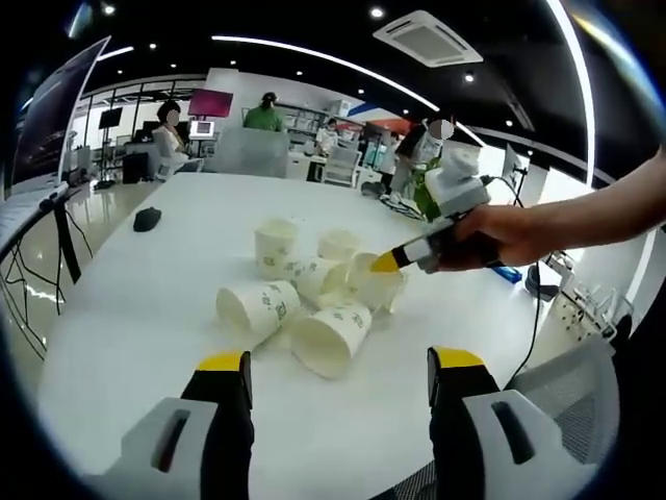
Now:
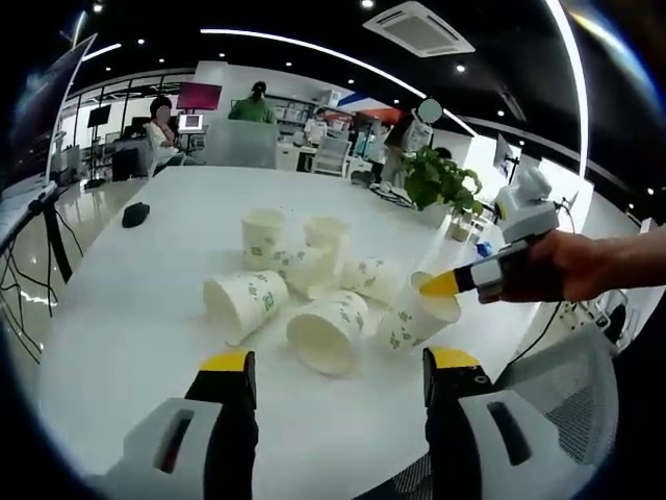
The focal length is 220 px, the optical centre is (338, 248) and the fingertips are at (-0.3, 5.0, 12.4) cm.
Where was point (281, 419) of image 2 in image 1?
[284, 424]
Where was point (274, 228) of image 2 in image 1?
[286, 239]
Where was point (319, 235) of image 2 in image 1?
[332, 247]
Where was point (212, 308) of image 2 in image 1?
[225, 317]
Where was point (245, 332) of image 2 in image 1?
[257, 341]
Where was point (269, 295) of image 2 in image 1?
[282, 305]
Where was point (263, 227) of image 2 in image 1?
[276, 238]
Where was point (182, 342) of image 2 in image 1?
[192, 348]
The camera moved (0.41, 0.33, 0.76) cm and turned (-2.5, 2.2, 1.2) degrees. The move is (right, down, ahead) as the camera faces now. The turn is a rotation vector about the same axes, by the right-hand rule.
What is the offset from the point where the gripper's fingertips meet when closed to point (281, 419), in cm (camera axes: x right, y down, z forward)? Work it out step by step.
Same point in image 1: (284, 424)
Lens distortion: too large to triangulate
Estimated depth: about 15.3 cm
Right of the camera: about -5.3 cm
Down from the camera: about 15.8 cm
From the fingertips = (right, down, depth) - fingertips = (-5.3, 15.8, 15.3) - (-0.3, 5.0, 12.4) = (-5.0, 10.8, 2.9) cm
Between the fingers? no
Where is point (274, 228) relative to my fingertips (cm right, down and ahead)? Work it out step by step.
Same point in image 1: (286, 239)
Lens distortion: small
With the camera's turn undone = (286, 239) rotated by (2.5, -2.2, -1.2) degrees = (277, 230)
Disparity in x = 277 - 274 = 3 px, too small to triangulate
Estimated depth: about 30.3 cm
Right of the camera: about -9.2 cm
Down from the camera: about -2.8 cm
From the fingertips = (right, down, depth) - fingertips = (-9.2, -2.8, 30.3) - (-0.3, 5.0, 12.4) = (-8.9, -7.8, 17.9) cm
Between the fingers? no
